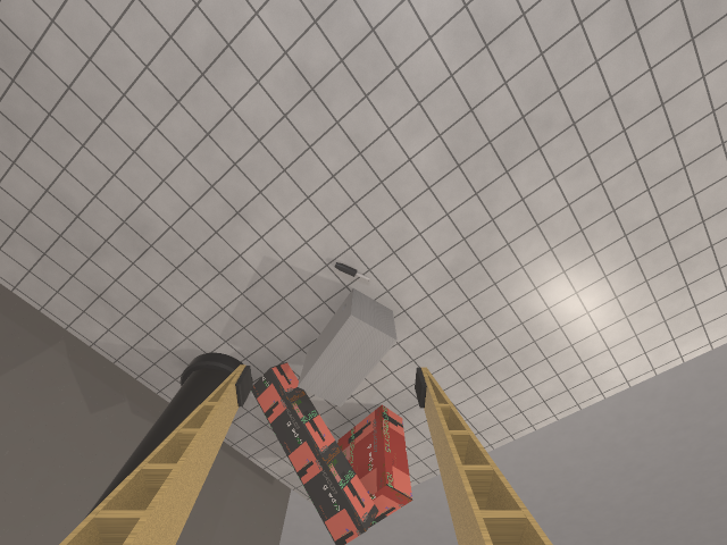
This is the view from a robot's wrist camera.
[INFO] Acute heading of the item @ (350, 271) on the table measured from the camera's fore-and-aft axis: 66 deg
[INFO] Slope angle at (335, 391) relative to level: 0 deg
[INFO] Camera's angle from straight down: 24 deg
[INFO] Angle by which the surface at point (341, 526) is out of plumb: 53 deg
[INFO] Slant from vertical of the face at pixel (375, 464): 0 deg
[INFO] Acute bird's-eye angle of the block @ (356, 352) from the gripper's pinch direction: 59 deg
